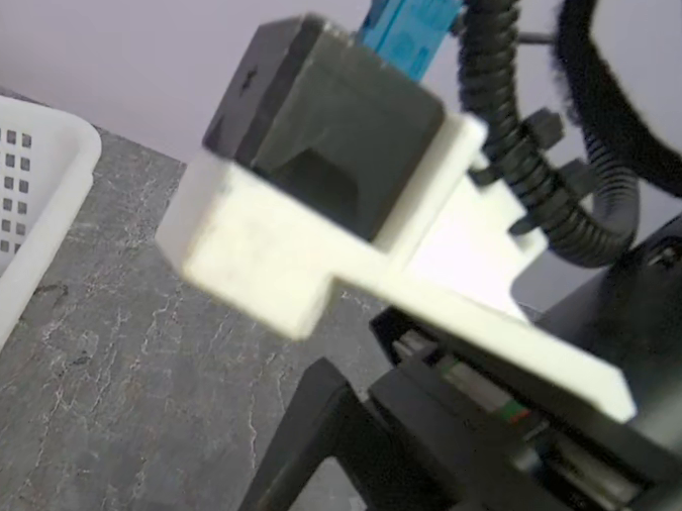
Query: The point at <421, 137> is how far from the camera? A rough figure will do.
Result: I'd say 12 centimeters.
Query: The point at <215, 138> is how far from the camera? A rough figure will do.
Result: I'd say 12 centimeters.
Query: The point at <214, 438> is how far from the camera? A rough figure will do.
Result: I'd say 39 centimeters.
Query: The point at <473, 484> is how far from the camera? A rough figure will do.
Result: I'd say 14 centimeters.
